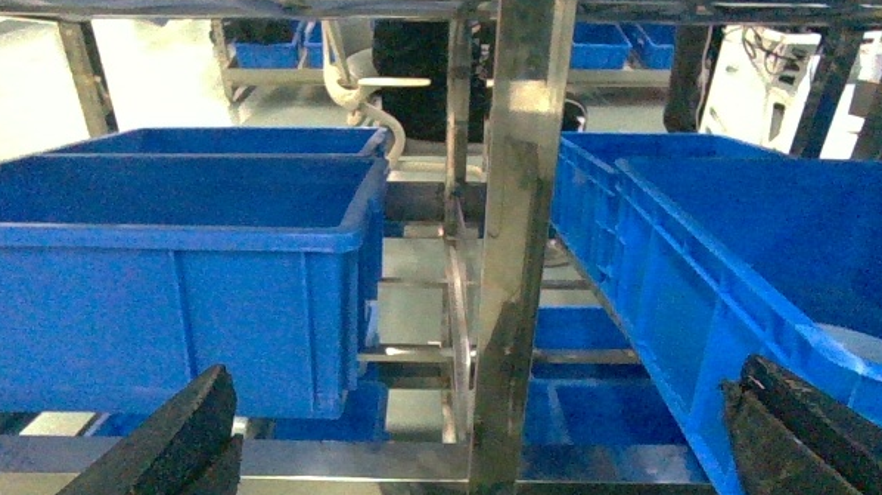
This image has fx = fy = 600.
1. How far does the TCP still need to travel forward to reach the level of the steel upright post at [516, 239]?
9.3 in
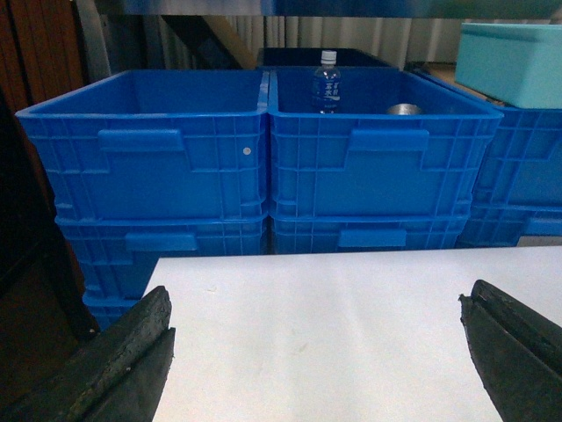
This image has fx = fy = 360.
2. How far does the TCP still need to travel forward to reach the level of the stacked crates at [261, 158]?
15.4 in
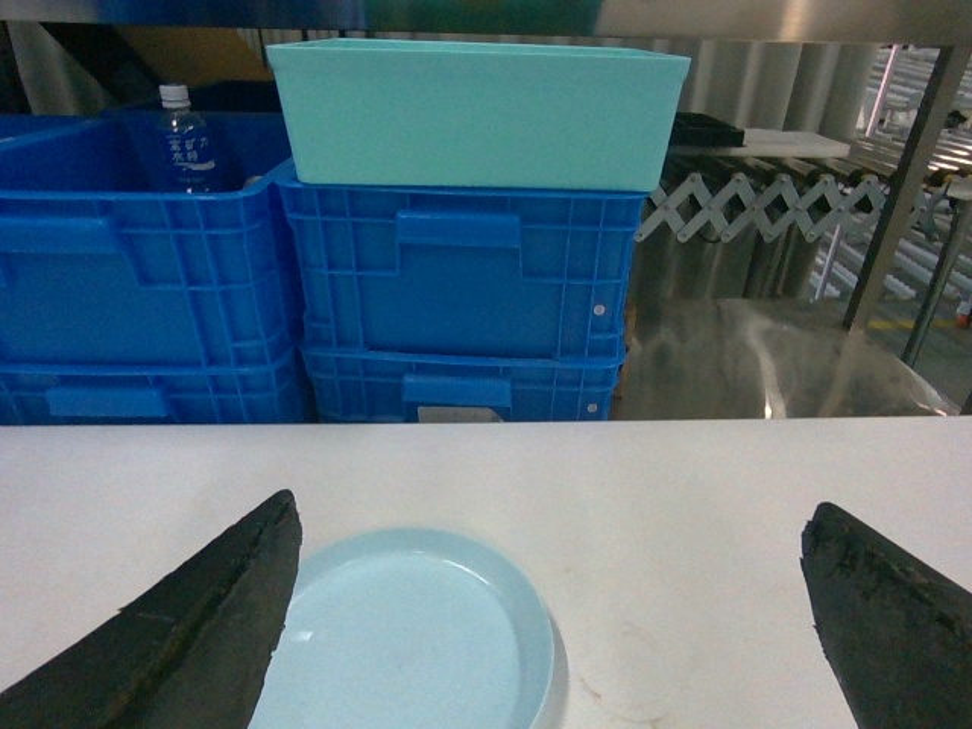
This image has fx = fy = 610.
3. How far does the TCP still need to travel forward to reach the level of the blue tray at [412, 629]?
6.6 in
